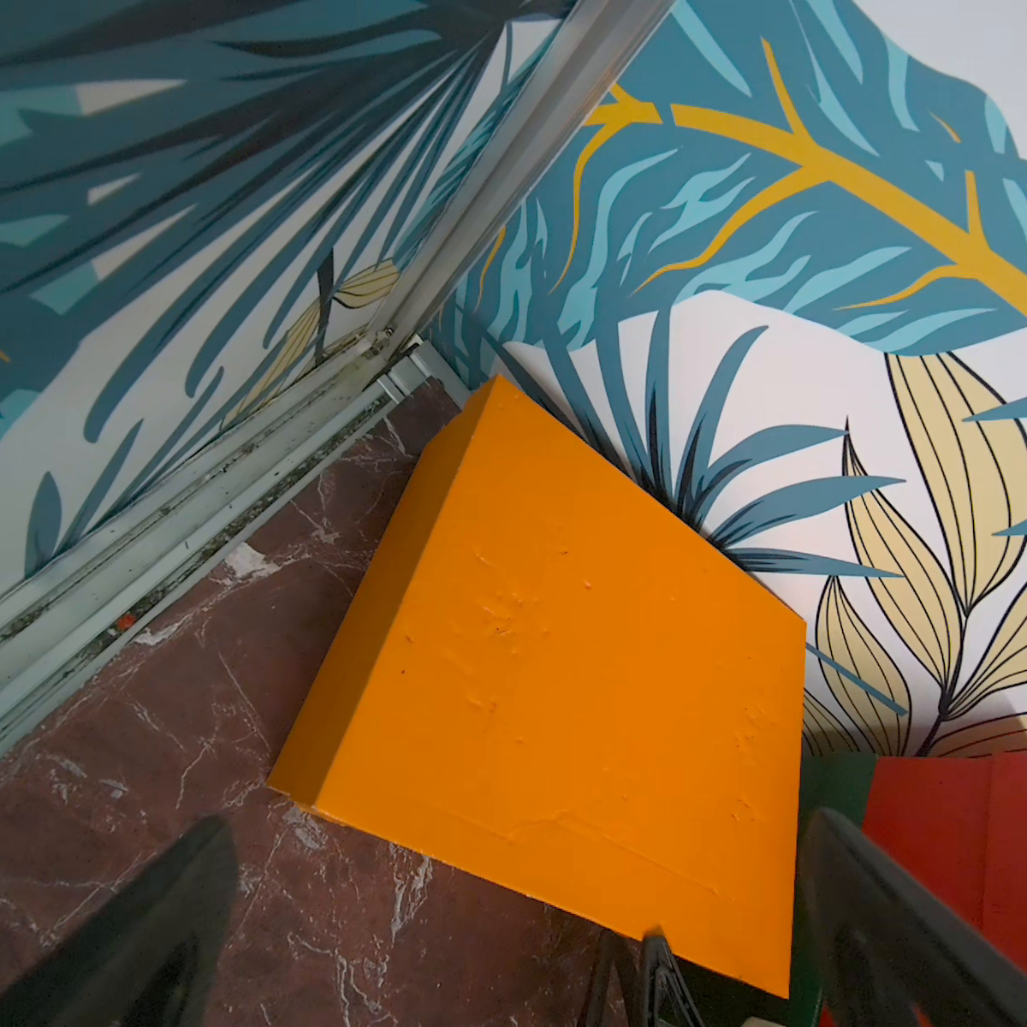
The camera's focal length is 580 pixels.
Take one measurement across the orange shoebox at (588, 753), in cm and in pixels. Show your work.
True size ≈ 25.3 cm
Edges: (524, 893), (692, 532)
Size in the image = √((692 - 524)² + (893 - 532)²) = 398 px
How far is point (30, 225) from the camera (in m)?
0.138
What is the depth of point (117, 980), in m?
0.068
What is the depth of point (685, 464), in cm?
46.4
